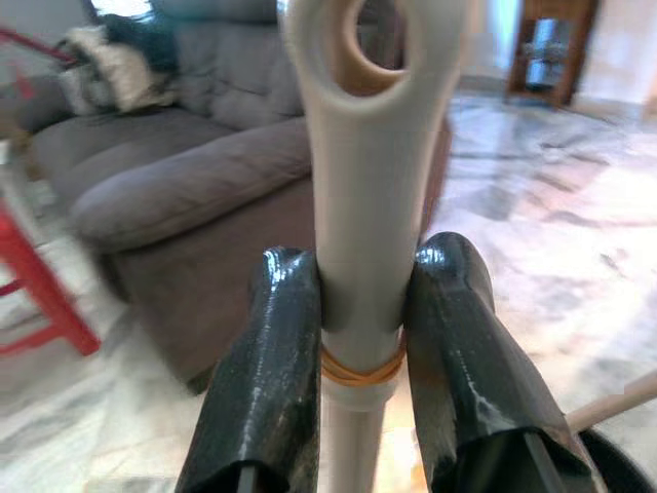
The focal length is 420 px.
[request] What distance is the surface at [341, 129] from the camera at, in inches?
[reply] 2.6 in
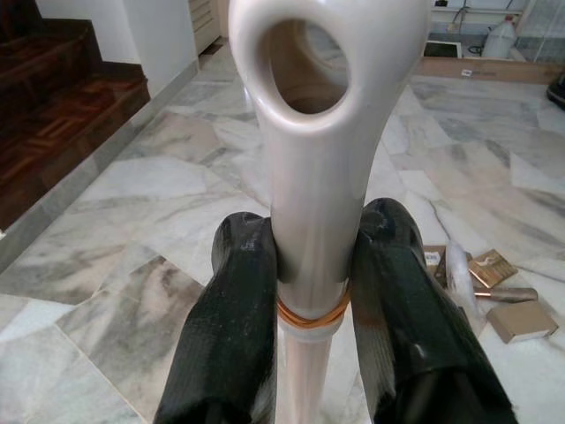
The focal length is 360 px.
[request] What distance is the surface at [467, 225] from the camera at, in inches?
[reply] 46.8 in
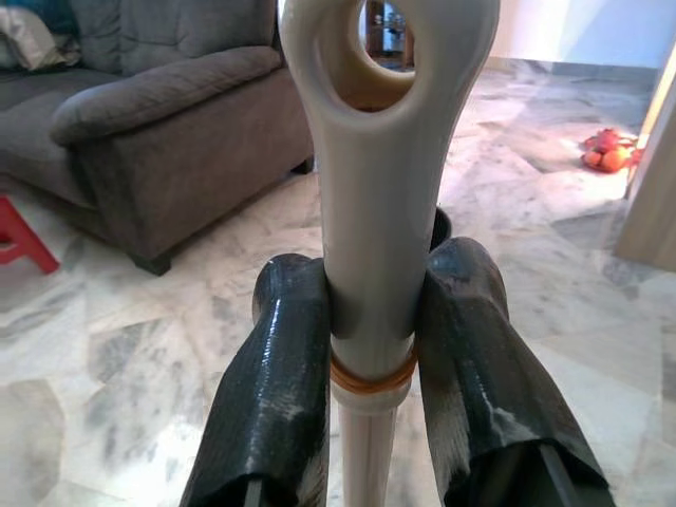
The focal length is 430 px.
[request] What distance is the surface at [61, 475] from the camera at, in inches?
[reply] 33.3 in
